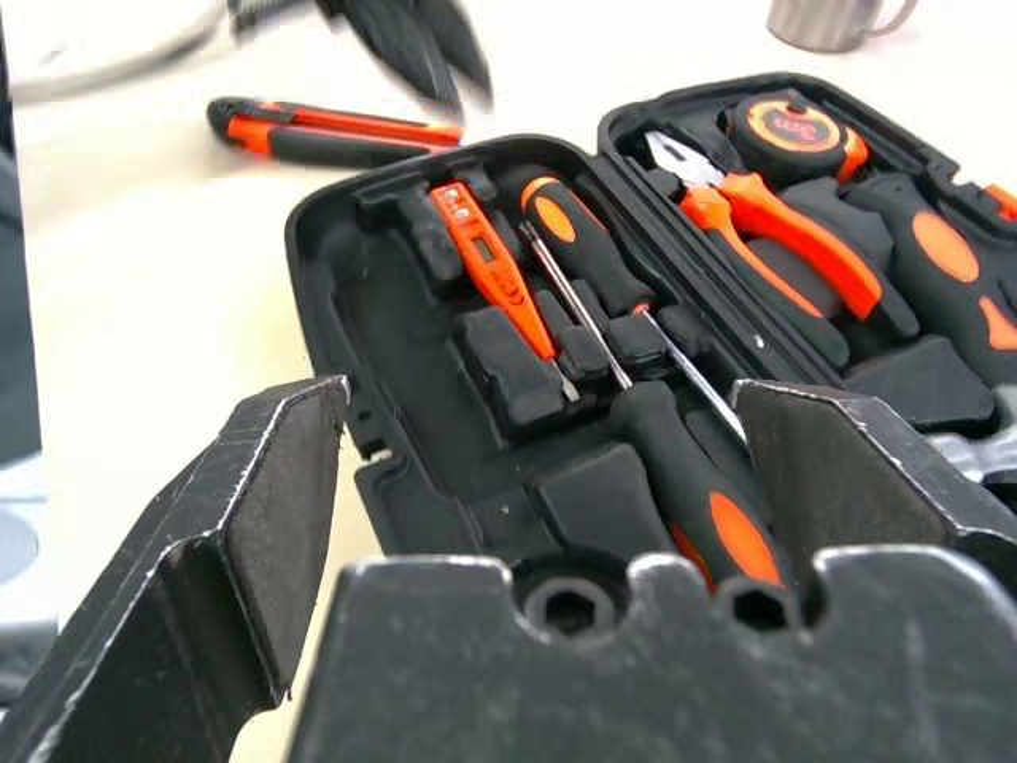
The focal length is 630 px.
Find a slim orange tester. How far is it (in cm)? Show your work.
Pixel: (485, 261)
Edges: (474, 283), (515, 263)
Apparent size = sqrt((515 - 474)^2 + (283 - 263)^2) = 46 px
Actual size ≈ 1.9 cm
Depth = focal length * actual size / apparent size = 630 * 1.9 / 46 = 26.0 cm
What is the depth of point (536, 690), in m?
0.043
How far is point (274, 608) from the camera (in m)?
0.067
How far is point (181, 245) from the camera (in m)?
0.293
